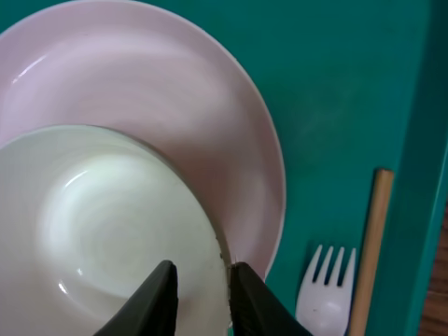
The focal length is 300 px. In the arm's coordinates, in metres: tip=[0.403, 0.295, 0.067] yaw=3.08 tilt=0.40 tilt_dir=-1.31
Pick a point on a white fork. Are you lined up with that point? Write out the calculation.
White fork: pixel (324, 299)
Spot straight below the gripper: (218, 230)
Offset right in the image ~ 0.052 m
Offset up in the image ~ -0.032 m
Image right, in the arm's axes = (cos(yaw), sin(yaw)) = (cos(3.08), sin(3.08)) = (-0.998, 0.062)
Image up, in the arm's axes = (-sin(yaw), cos(yaw)) = (-0.062, -0.998)
Move = offset right * image right + offset up * image up = 0.052 * (-0.998, 0.062) + (-0.032) * (-0.062, -0.998) = (-0.050, 0.035) m
New position = tip + move = (0.403, 0.295) + (-0.050, 0.035) = (0.353, 0.330) m
Distance to move = sqrt((-0.050)**2 + 0.035**2) = 0.061 m
Lined up (within 0.02 m)? 0.061 >= 0.02, so no
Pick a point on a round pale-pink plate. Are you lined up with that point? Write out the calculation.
Round pale-pink plate: pixel (100, 63)
Spot straight below the gripper: (218, 230)
Offset right in the image ~ -0.065 m
Offset up in the image ~ 0.087 m
Image right, in the arm's axes = (cos(yaw), sin(yaw)) = (cos(3.08), sin(3.08)) = (-0.998, 0.062)
Image up, in the arm's axes = (-sin(yaw), cos(yaw)) = (-0.062, -0.998)
Move = offset right * image right + offset up * image up = -0.065 * (-0.998, 0.062) + 0.087 * (-0.062, -0.998) = (0.059, -0.091) m
New position = tip + move = (0.403, 0.295) + (0.059, -0.091) = (0.462, 0.204) m
Distance to move = sqrt(0.059**2 + (-0.091)**2) = 0.108 m
Lined up (within 0.02 m)? 0.108 >= 0.02, so no
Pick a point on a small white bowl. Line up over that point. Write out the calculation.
Small white bowl: pixel (76, 209)
Spot straight below the gripper: (218, 230)
Offset right in the image ~ -0.077 m
Offset up in the image ~ 0.008 m
Image right, in the arm's axes = (cos(yaw), sin(yaw)) = (cos(3.08), sin(3.08)) = (-0.998, 0.062)
Image up, in the arm's axes = (-sin(yaw), cos(yaw)) = (-0.062, -0.998)
Move = offset right * image right + offset up * image up = -0.077 * (-0.998, 0.062) + 0.008 * (-0.062, -0.998) = (0.076, -0.013) m
New position = tip + move = (0.403, 0.295) + (0.076, -0.013) = (0.479, 0.282) m
Distance to move = sqrt(0.076**2 + (-0.013)**2) = 0.077 m
Lined up to begin with (within 0.02 m)? 0.077 >= 0.02, so no
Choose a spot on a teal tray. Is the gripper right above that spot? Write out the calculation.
Teal tray: pixel (359, 65)
Spot straight below the gripper: (218, 230)
Offset right in the image ~ 0.067 m
Offset up in the image ~ 0.082 m
Image right, in the arm's axes = (cos(yaw), sin(yaw)) = (cos(3.08), sin(3.08)) = (-0.998, 0.062)
Image up, in the arm's axes = (-sin(yaw), cos(yaw)) = (-0.062, -0.998)
Move = offset right * image right + offset up * image up = 0.067 * (-0.998, 0.062) + 0.082 * (-0.062, -0.998) = (-0.072, -0.078) m
New position = tip + move = (0.403, 0.295) + (-0.072, -0.078) = (0.331, 0.217) m
Distance to move = sqrt((-0.072)**2 + (-0.078)**2) = 0.106 m
Lined up (within 0.02 m)? 0.106 >= 0.02, so no
